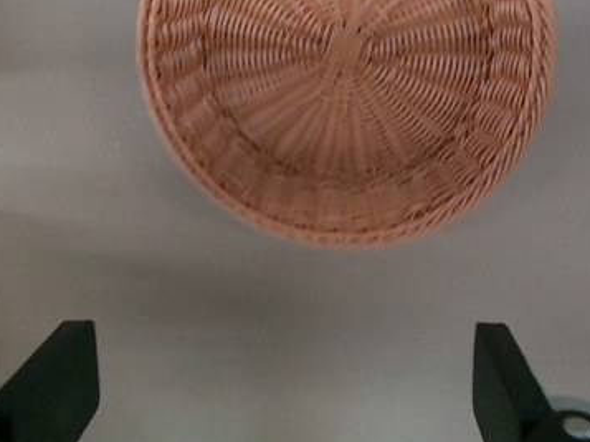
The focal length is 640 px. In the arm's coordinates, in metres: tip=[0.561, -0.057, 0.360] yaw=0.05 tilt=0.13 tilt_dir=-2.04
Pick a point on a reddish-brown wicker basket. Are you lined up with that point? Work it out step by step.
Reddish-brown wicker basket: at (346, 14)
Going straight down, the gripper lands at: (348, 69)
Offset right in the picture ≈ -0.001 m
Offset up in the picture ≈ 0.042 m
Picture right, in the arm's axes = (cos(yaw), sin(yaw)) = (cos(0.05), sin(0.05)) = (0.999, 0.050)
Picture up, in the arm's axes = (-sin(yaw), cos(yaw)) = (-0.050, 0.999)
Move = offset right × picture right + offset up × picture up = -0.001 × (0.999, 0.050) + 0.042 × (-0.050, 0.999) = (-0.003, 0.042) m
Goal = tip + move = (0.561, -0.057) + (-0.003, 0.042) = (0.558, -0.015) m
Distance to move = √((-0.003)² + 0.042²) = 0.042 m
Lined up (within 0.02 m)? 0.042 ≥ 0.02, so no
